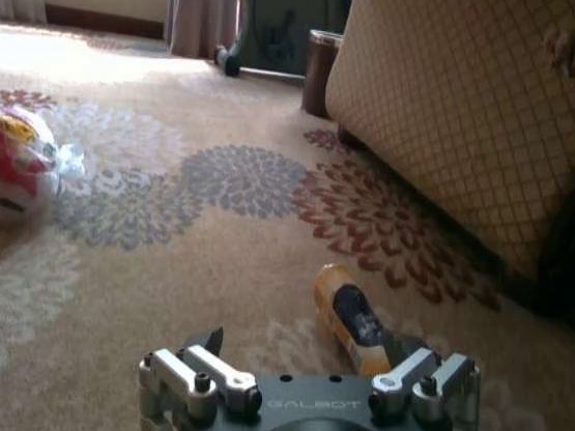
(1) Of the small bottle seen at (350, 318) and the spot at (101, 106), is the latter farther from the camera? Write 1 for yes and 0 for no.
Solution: 1
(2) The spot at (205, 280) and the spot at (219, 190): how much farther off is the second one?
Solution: About 24.9 cm
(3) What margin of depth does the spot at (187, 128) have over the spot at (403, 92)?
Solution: About 19.5 cm
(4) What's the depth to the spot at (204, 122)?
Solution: About 115.0 cm
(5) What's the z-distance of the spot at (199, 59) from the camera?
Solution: About 204.8 cm
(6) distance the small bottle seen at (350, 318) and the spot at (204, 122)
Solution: About 86.1 cm
